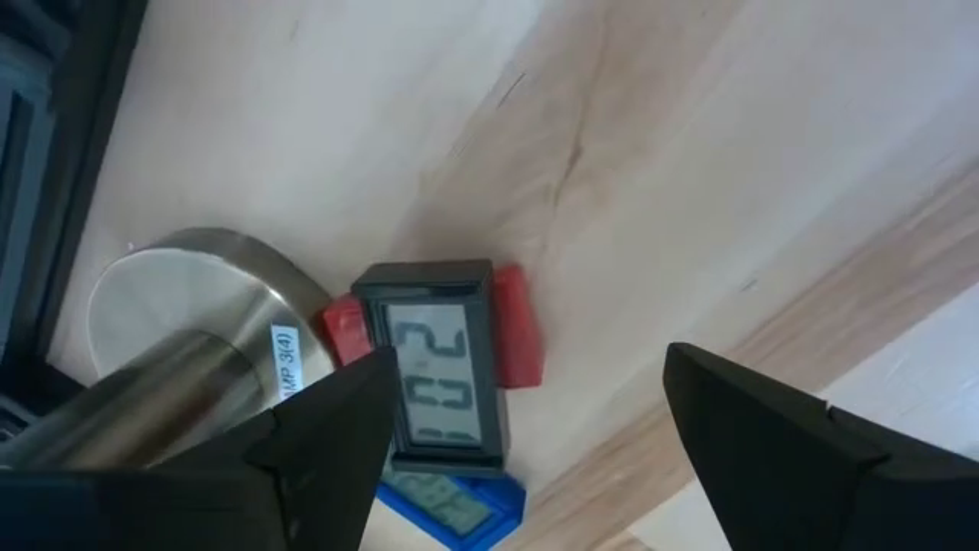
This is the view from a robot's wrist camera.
| measured fingertip distance to the metal stand near (x=182, y=312) | 12.9 cm |
